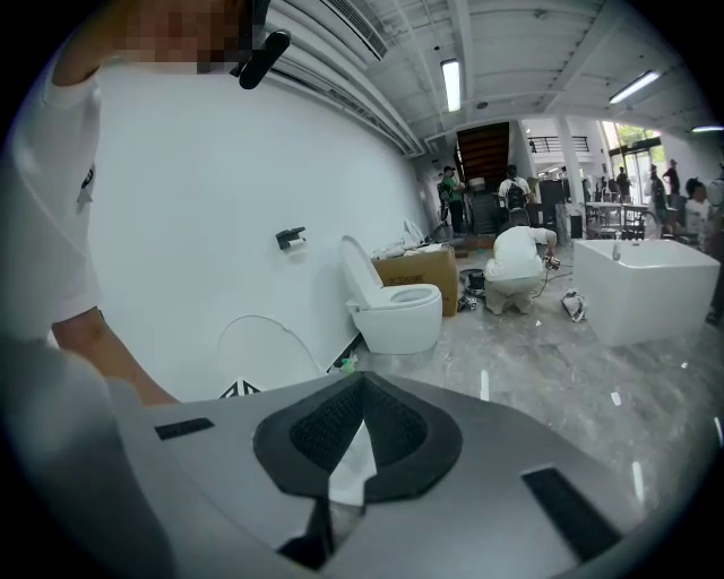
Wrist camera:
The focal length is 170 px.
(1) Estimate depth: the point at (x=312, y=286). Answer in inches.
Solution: About 47.5 inches from the camera.
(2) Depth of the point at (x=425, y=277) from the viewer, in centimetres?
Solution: Roughly 156.0 centimetres.
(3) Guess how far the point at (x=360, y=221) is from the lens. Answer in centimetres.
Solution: Approximately 179.2 centimetres.
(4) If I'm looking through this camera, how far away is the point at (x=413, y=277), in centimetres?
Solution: Somewhere near 161.1 centimetres.
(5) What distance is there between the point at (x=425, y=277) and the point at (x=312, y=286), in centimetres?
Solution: Estimated: 102.0 centimetres.
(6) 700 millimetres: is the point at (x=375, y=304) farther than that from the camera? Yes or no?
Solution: yes
